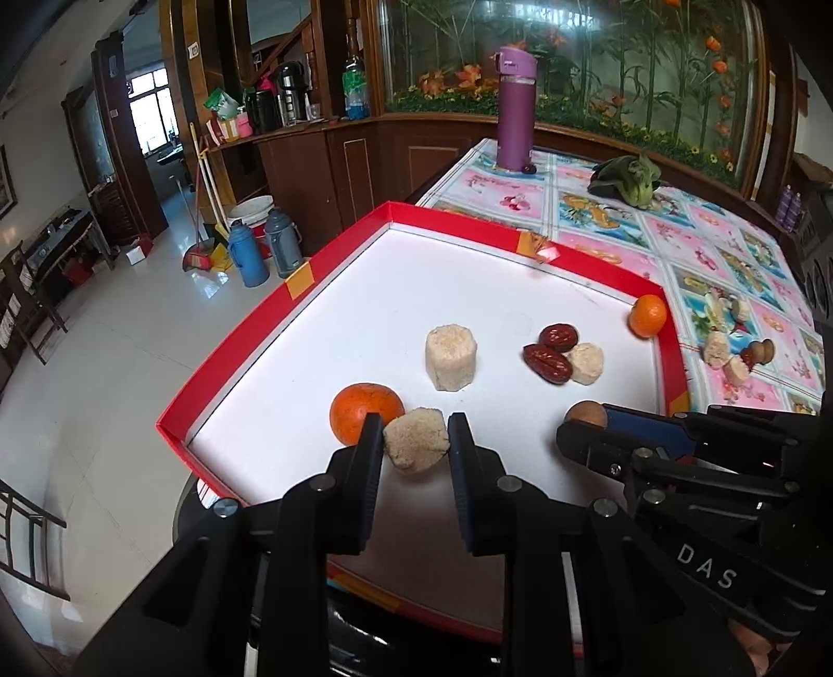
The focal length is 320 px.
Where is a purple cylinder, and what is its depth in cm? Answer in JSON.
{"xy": [510, 104], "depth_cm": 37.8}
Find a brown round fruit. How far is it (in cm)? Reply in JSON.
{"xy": [591, 412], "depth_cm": 12.8}
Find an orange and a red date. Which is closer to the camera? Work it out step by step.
Orange: pixel (357, 400), depth ≈ 12.9 cm
Red date: pixel (547, 363), depth ≈ 16.4 cm
Comparison: 12.9 < 16.4
Answer: orange
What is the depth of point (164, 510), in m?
0.726
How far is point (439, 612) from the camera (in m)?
0.093
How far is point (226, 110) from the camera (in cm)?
110.3
